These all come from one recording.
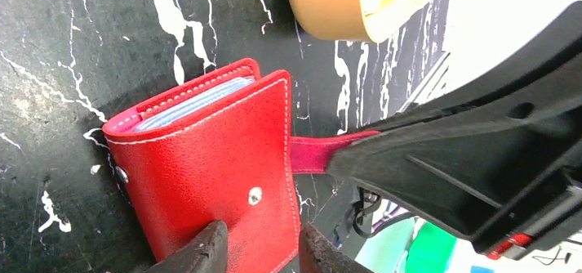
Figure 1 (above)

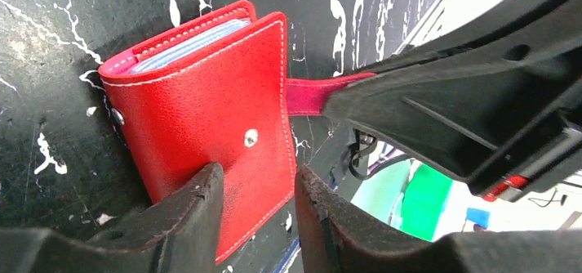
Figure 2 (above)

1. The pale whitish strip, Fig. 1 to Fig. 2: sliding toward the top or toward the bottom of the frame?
Toward the top.
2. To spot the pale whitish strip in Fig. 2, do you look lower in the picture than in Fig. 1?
No.
